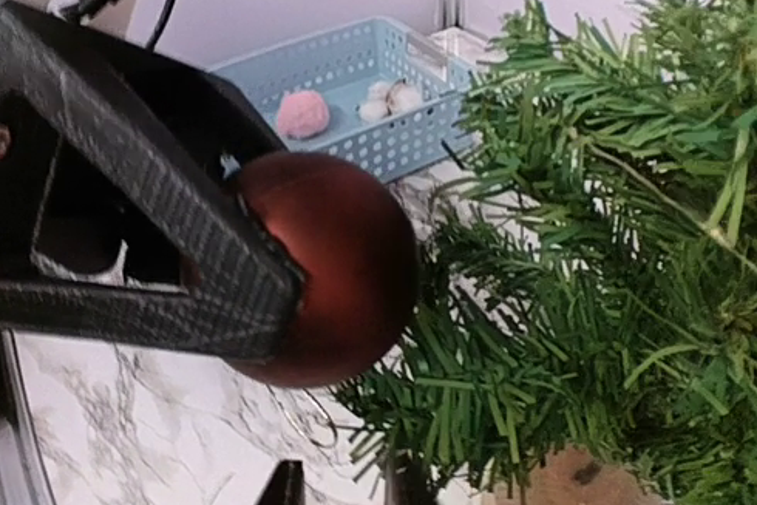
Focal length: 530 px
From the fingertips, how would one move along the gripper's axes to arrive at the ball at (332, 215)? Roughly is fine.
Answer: Your fingertips get to the ball at (332, 215) if you move the hand 0 cm to the left, 5 cm up and 2 cm forward.
